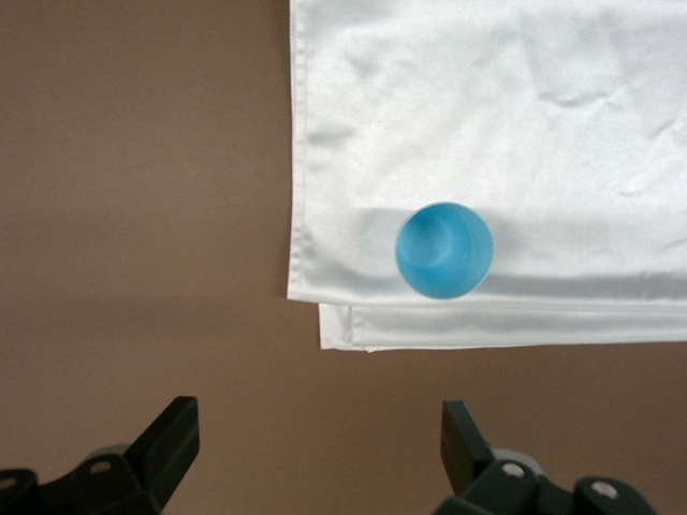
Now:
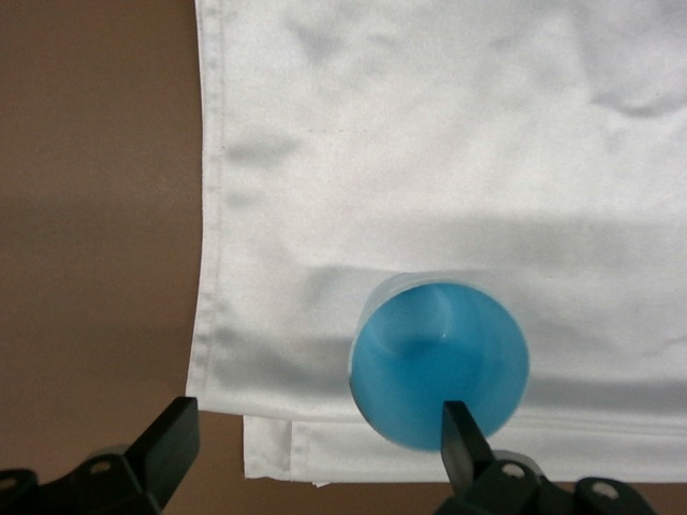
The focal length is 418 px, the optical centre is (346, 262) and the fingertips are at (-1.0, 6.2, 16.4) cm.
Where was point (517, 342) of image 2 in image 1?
[488, 242]
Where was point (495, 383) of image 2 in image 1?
[476, 266]
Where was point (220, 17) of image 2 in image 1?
[305, 54]
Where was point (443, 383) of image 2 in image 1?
[448, 275]
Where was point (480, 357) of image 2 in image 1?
[469, 257]
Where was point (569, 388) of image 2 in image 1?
[528, 283]
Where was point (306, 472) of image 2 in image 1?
[362, 340]
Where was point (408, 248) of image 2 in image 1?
[423, 195]
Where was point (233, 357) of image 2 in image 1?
[315, 267]
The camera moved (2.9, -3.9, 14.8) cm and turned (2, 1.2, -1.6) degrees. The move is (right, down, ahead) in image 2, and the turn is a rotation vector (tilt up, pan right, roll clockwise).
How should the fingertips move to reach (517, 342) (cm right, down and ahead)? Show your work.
In image 1: (488, 242)
Lens distortion: small
Without the rotation = (488, 242) rotated by (-2, -1.2, 1.6) degrees = (478, 261)
Parallax in y = 261 - 342 = -81 px
Pixels from centre = 261 - 262 = -1 px
Depth = (focal length · move down - pixels from centre · move ahead) / parallax = (418 · (-3.9) - (-1) · 14.8) / (-81) = (-1630.2 - (-14.8)) / (-81) = -1615.4 / (-81) = 19.9 cm
Right of the camera = (x - centre x) · depth / focal length = (517 - 346) · 19.9 / 418 = 8.1 cm
Down from the camera = (y - centre y) · depth / focal length = (342 - 262) · 19.9 / 418 = 3.8 cm
From the fingertips = (right, down, depth) - fingertips = (8.1, 3.8, 19.9) - (-1.0, 6.2, 16.4) = (9.1, -2.4, 3.5) cm
Between the fingers? no
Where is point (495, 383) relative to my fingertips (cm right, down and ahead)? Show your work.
In image 1: (476, 266)
Lens distortion: small
Without the rotation = (476, 266) rotated by (-2, -1.2, 1.6) degrees = (466, 284)
Parallax in y = 284 - 383 = -99 px
Pixels from centre = 284 - 262 = 22 px
Depth = (focal length · move down - pixels from centre · move ahead) / parallax = (418 · (-3.9) - 22 · 14.8) / (-99) = (-1630.2 - 325.6) / (-99) = -1955.8 / (-99) = 19.8 cm
Right of the camera = (x - centre x) · depth / focal length = (495 - 346) · 19.8 / 418 = 7.1 cm
Down from the camera = (y - centre y) · depth / focal length = (383 - 262) · 19.8 / 418 = 5.7 cm
From the fingertips = (right, down, depth) - fingertips = (7.1, 5.7, 19.8) - (-1.0, 6.2, 16.4) = (8.1, -0.5, 3.4) cm
Between the fingers? no
